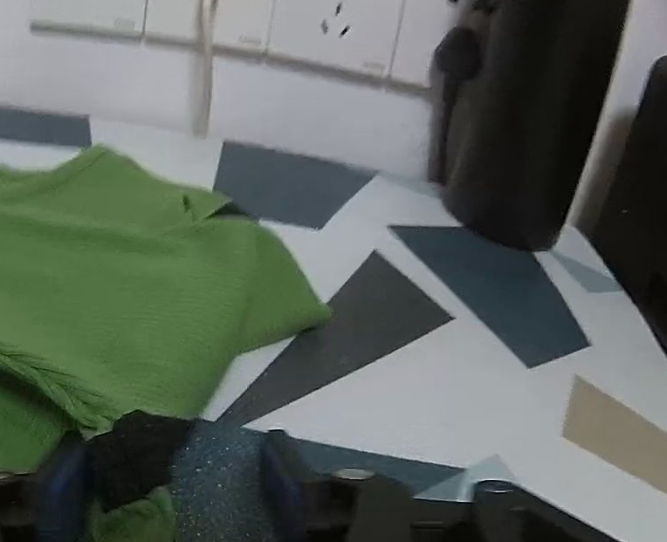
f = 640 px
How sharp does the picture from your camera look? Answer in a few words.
Soft and slightly blurry
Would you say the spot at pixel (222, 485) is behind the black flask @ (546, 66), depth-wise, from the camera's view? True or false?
False.
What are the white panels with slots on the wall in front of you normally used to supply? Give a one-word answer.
Electricity
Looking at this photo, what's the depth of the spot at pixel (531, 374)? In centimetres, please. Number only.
28.1
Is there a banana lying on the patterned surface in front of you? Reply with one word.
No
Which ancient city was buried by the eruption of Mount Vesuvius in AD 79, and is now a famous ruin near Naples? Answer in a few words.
Pompeii
